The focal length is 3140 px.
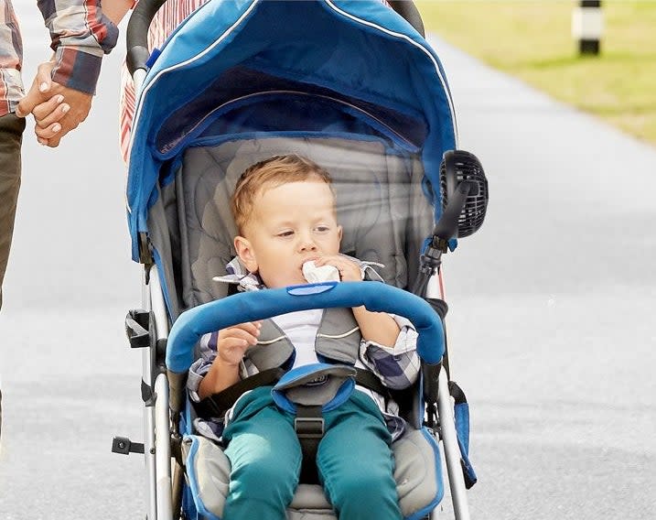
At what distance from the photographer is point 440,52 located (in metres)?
35.4

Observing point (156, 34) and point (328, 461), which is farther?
point (156, 34)

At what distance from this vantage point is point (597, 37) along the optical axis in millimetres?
35229

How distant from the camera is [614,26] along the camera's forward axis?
141 ft

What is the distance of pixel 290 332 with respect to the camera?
833cm

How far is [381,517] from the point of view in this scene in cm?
732

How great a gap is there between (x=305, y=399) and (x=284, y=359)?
1.09 feet

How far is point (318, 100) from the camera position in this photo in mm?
9732

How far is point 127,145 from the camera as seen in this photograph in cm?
1038

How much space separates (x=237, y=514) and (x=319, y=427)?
0.53 m

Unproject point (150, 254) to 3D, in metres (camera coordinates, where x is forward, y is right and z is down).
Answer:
(8.83, -0.50, -0.01)

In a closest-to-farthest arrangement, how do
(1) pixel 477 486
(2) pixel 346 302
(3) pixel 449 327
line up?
(2) pixel 346 302 < (1) pixel 477 486 < (3) pixel 449 327

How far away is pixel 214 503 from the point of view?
7.34 meters

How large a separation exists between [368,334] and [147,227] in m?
0.98

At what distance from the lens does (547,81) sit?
3184cm

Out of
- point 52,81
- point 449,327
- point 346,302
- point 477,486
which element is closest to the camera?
point 346,302

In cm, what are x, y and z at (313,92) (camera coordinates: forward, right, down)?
(970, -5, -52)

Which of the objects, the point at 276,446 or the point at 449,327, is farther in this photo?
the point at 449,327

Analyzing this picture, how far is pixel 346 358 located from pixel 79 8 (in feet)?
4.70

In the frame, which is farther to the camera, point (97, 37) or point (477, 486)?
point (477, 486)

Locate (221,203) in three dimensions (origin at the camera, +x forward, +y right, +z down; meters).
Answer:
(9.45, -0.32, -0.17)

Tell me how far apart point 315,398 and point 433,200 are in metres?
1.45

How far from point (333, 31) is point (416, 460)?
188 centimetres
